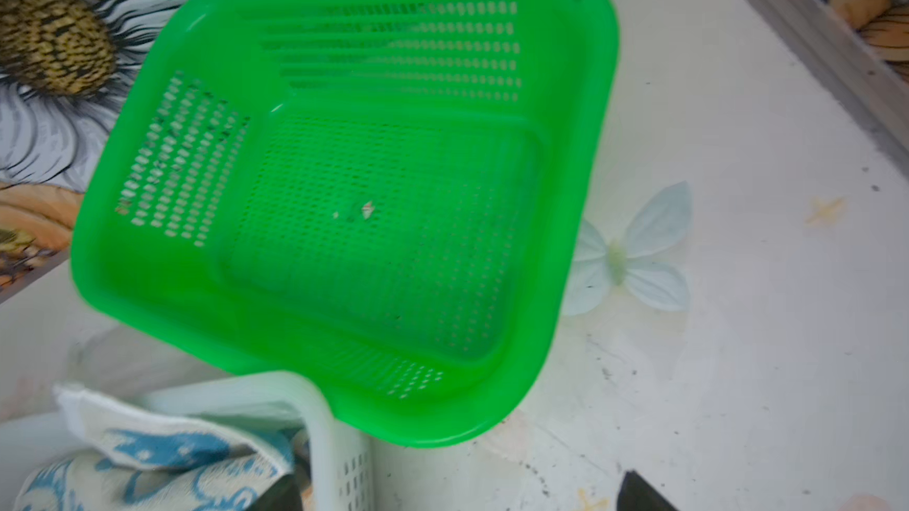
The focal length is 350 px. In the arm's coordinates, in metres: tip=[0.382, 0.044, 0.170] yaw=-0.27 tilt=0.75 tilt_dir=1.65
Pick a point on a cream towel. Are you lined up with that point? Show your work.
Cream towel: at (129, 508)
Going straight down, the gripper lands at: (527, 423)
Offset right in the image ≈ -0.256 m
Offset up in the image ≈ -0.048 m
Image right, in the arm's axes = (cos(yaw), sin(yaw)) = (cos(-0.27), sin(-0.27)) = (0.964, -0.267)
Image up, in the arm's axes = (-sin(yaw), cos(yaw)) = (0.267, 0.964)
Move = offset right * image right + offset up * image up = -0.256 * (0.964, -0.267) + (-0.048) * (0.267, 0.964) = (-0.260, 0.022) m
Target = tip + move = (0.382, 0.044) + (-0.260, 0.022) = (0.122, 0.066) m
Distance to move = sqrt((-0.260)^2 + 0.022^2) = 0.261 m
Lined up (within 0.02 m)? 0.261 >= 0.02, so no
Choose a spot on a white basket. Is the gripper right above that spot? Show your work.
White basket: at (328, 450)
Going straight down, the gripper lands at: (527, 423)
Offset right in the image ≈ -0.086 m
Offset up in the image ≈ -0.003 m
Image right, in the arm's axes = (cos(yaw), sin(yaw)) = (cos(-0.27), sin(-0.27)) = (0.964, -0.267)
Image up, in the arm's axes = (-sin(yaw), cos(yaw)) = (0.267, 0.964)
Move = offset right * image right + offset up * image up = -0.086 * (0.964, -0.267) + (-0.003) * (0.267, 0.964) = (-0.084, 0.020) m
Target = tip + move = (0.382, 0.044) + (-0.084, 0.020) = (0.298, 0.064) m
Distance to move = sqrt((-0.084)^2 + 0.020^2) = 0.086 m
Lined up (within 0.02 m)? 0.086 >= 0.02, so no
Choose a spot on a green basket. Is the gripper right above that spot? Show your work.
Green basket: at (347, 205)
Going straight down, the gripper lands at: (527, 423)
Offset right in the image ≈ -0.156 m
Offset up in the image ≈ 0.176 m
Image right, in the arm's axes = (cos(yaw), sin(yaw)) = (cos(-0.27), sin(-0.27)) = (0.964, -0.267)
Image up, in the arm's axes = (-sin(yaw), cos(yaw)) = (0.267, 0.964)
Move = offset right * image right + offset up * image up = -0.156 * (0.964, -0.267) + 0.176 * (0.267, 0.964) = (-0.103, 0.211) m
Target = tip + move = (0.382, 0.044) + (-0.103, 0.211) = (0.279, 0.255) m
Distance to move = sqrt((-0.103)^2 + 0.211^2) = 0.235 m
Lined up (within 0.02 m)? 0.235 >= 0.02, so no
